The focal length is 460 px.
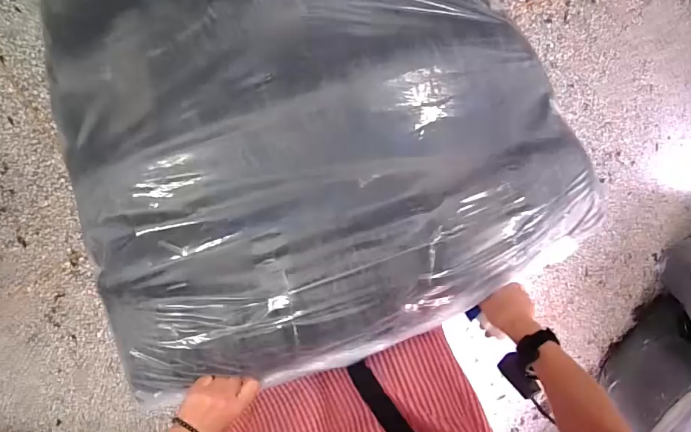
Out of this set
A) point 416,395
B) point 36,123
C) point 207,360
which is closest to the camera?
point 207,360

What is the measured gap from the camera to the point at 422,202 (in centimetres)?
56.3

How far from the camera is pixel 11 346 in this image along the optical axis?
1069 mm

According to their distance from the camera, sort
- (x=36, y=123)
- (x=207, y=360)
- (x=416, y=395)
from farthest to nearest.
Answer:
1. (x=36, y=123)
2. (x=416, y=395)
3. (x=207, y=360)

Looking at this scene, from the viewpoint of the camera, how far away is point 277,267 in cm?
54.4

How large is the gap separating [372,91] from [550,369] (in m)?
0.407

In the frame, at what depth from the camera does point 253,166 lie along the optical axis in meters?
0.556

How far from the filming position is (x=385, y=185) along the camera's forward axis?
1.841 ft

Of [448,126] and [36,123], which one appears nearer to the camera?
[448,126]

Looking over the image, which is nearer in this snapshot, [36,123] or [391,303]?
[391,303]

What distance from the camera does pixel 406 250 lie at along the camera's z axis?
21.66 inches

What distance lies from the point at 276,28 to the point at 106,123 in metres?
0.268

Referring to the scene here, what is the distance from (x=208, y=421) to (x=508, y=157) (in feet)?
1.722

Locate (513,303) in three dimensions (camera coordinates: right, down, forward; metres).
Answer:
(0.233, 0.116, 0.584)

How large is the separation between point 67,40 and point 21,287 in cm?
80.2

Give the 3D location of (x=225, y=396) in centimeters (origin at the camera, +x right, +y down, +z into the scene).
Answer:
(-14.3, 22.8, 52.4)

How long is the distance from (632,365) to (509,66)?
6.595 feet

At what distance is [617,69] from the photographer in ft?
4.014

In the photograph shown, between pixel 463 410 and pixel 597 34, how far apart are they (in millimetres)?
1157

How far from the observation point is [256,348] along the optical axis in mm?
541

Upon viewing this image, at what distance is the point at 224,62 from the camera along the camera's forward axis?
0.562 metres

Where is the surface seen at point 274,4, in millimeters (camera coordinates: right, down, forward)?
(-89, -295, 581)

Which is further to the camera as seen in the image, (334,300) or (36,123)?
(36,123)
